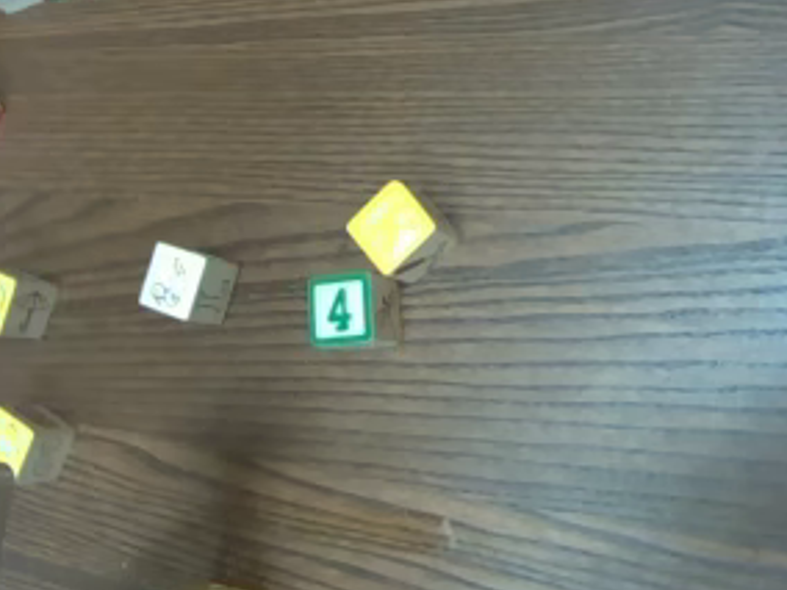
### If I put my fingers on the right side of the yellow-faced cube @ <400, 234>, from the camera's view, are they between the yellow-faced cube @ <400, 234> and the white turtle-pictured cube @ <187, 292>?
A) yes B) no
B

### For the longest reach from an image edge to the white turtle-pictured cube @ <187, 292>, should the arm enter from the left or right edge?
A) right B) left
A

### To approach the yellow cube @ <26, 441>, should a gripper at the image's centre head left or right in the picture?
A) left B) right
A

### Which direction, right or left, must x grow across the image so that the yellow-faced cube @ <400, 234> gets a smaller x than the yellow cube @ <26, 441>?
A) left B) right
A

